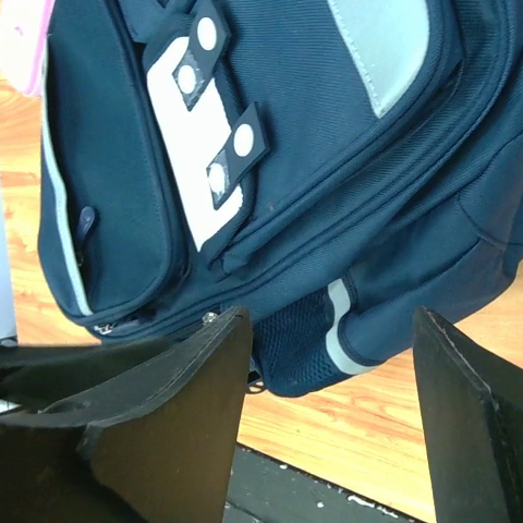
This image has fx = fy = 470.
The remaining forward travel before the fingers are even with the bag at (320, 158) is 0.07 metres.
